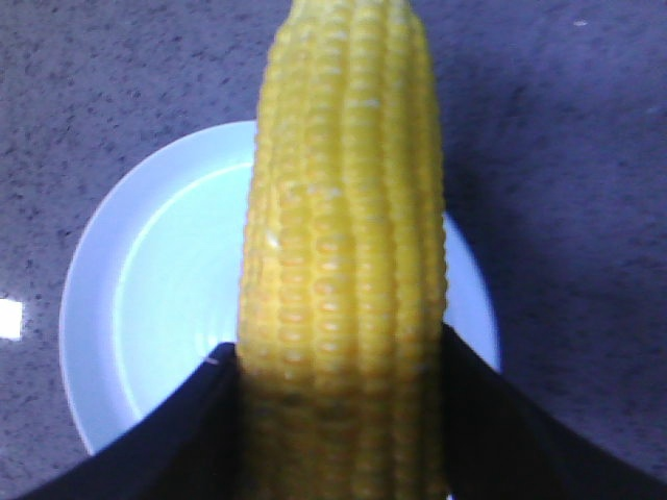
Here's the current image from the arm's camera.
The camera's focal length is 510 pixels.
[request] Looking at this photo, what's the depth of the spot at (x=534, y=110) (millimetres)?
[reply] 213
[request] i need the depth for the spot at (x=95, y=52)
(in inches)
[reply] 10.2
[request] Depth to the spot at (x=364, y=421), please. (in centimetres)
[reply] 9.0
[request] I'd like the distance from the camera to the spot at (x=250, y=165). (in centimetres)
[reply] 23.0
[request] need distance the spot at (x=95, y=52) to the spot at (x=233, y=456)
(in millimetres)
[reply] 229
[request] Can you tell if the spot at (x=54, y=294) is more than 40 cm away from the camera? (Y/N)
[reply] N
